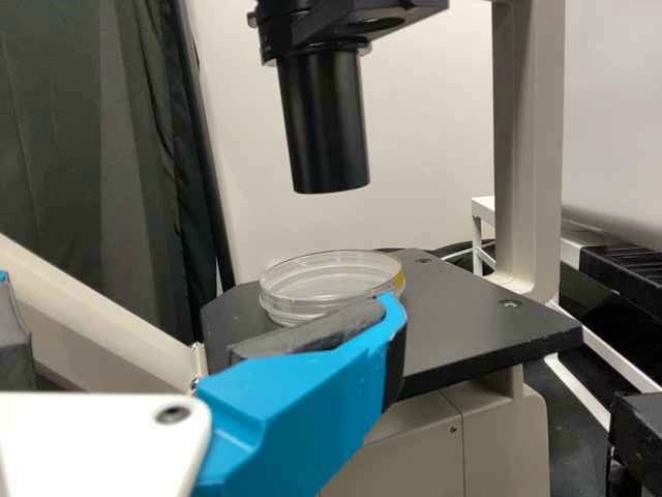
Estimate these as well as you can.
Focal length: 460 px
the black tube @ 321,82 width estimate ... 4.1 centimetres
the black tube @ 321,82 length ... 6.8 centimetres
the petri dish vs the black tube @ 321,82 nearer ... the black tube
